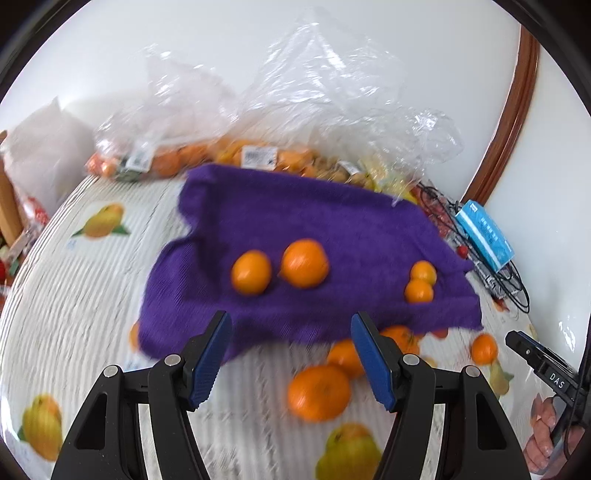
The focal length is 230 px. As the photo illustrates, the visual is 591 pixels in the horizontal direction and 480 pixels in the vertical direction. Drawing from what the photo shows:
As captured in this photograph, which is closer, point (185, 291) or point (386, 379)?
point (386, 379)

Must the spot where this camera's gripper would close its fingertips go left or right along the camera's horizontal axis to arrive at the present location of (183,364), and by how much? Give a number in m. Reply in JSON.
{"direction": "left", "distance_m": 0.039}

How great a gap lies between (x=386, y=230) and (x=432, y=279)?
0.375 feet

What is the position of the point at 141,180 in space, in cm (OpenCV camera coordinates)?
(-21.6, -11.0, 26.3)

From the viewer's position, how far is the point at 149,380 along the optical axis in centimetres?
5.8

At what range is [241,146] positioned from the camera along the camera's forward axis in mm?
320

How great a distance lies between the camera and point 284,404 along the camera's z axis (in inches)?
5.29

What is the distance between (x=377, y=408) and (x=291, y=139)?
0.343 metres

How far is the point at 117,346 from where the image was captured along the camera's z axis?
12.5cm

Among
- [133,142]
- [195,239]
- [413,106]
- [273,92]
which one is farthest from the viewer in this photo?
[413,106]

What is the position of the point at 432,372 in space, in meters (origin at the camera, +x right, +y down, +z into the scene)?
(0.051, 0.042, 0.063)

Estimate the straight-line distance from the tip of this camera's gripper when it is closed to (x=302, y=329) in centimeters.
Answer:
3.1

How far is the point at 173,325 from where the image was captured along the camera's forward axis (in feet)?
0.419

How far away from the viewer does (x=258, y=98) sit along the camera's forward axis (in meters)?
0.200

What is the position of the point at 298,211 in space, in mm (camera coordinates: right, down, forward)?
(9, -57, 291)

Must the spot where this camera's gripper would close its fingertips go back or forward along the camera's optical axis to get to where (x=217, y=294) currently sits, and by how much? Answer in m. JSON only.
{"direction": "forward", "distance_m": 0.040}

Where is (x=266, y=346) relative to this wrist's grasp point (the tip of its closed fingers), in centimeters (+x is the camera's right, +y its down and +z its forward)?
(-1.9, 3.5, 3.3)

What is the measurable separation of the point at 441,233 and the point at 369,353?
1.235ft

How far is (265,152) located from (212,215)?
0.525ft

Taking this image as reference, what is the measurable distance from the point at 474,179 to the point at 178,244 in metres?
0.785

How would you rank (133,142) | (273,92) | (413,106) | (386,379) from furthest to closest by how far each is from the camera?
(413,106), (133,142), (273,92), (386,379)

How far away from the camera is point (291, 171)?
0.336 metres

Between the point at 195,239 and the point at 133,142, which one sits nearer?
the point at 195,239

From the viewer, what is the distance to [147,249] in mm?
195

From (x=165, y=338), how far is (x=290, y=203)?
0.737 feet

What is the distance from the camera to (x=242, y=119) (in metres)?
0.224

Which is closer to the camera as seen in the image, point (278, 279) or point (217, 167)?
point (278, 279)
